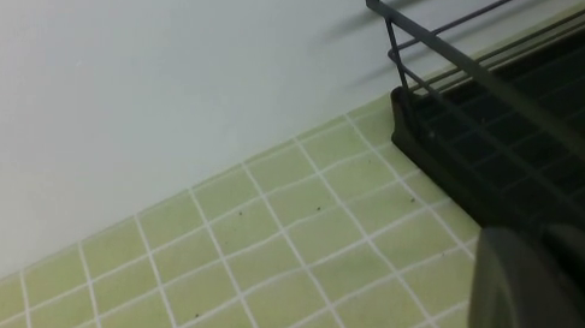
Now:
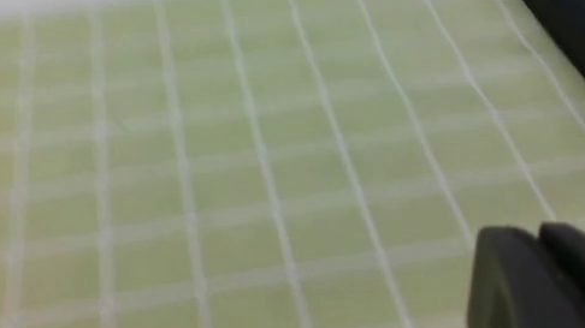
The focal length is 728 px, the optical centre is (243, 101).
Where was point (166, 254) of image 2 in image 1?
out of view
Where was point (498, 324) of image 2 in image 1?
on the gripper
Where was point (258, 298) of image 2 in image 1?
out of view
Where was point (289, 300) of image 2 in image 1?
out of view
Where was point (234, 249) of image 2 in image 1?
out of view
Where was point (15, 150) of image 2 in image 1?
out of view
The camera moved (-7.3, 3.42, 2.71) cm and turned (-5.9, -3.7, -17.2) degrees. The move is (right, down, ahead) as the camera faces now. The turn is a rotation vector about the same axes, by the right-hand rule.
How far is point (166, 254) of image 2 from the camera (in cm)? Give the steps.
Same point in image 1: out of view, so can't triangulate
Estimated depth ≈ 41.2 cm
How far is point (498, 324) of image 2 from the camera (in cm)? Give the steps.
Same point in image 1: it moves with the camera, so can't triangulate
Estimated depth ≈ 9.6 cm
